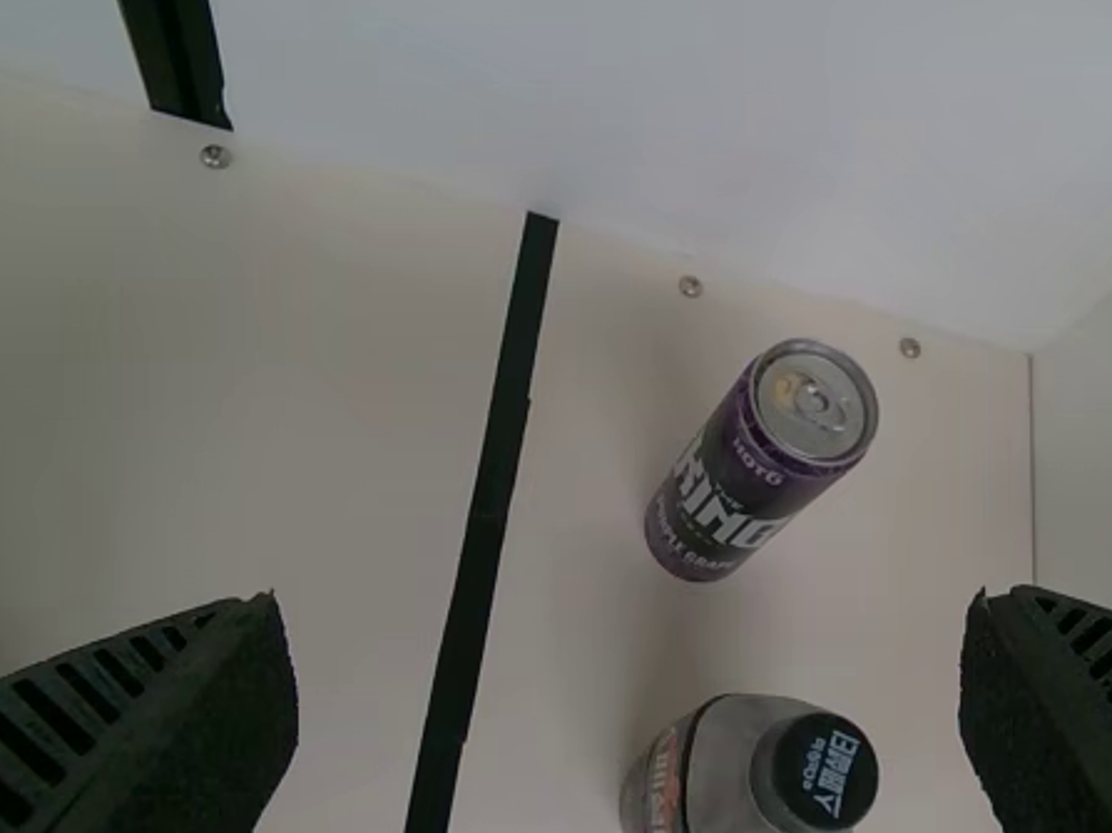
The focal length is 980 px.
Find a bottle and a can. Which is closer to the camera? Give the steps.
Bottle: pixel (722, 794), depth ≈ 33.9 cm
Can: pixel (747, 471), depth ≈ 38.7 cm
Comparison: 33.9 < 38.7
Closer to the camera: bottle
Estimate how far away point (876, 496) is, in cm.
55.4
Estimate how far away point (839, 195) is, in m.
0.51
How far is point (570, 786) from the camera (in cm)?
45.2
